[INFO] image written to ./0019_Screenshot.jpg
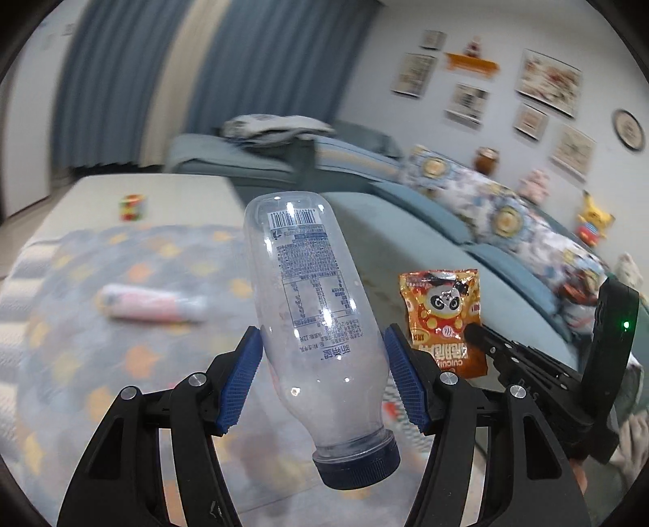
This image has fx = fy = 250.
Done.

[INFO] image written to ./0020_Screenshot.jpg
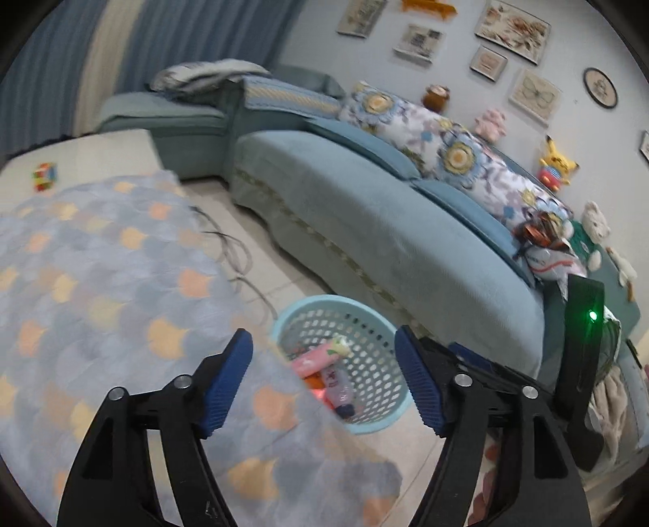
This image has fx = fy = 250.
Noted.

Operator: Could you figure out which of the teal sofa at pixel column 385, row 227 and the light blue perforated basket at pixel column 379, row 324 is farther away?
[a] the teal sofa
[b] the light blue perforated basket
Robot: [a] the teal sofa
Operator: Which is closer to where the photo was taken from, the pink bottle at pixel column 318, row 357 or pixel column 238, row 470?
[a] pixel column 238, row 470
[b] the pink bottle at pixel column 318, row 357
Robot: [a] pixel column 238, row 470
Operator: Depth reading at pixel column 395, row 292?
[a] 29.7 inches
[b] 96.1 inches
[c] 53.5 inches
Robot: [a] 29.7 inches
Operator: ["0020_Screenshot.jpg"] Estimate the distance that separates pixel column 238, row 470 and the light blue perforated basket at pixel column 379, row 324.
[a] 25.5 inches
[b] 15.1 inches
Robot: [b] 15.1 inches
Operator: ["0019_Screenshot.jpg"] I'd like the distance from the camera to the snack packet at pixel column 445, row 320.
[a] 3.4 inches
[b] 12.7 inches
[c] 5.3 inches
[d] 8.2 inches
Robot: [d] 8.2 inches
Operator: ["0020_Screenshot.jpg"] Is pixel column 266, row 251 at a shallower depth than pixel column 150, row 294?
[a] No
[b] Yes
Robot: [a] No
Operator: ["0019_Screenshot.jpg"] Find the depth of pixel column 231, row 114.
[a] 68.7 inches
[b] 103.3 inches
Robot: [a] 68.7 inches
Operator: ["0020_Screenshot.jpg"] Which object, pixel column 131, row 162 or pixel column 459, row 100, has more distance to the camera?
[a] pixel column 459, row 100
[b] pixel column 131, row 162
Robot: [a] pixel column 459, row 100
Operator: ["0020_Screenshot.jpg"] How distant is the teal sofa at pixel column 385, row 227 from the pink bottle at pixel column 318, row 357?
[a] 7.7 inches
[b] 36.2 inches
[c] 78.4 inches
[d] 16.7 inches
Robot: [d] 16.7 inches
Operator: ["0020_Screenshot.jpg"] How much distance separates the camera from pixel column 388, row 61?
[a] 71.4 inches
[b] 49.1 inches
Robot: [b] 49.1 inches
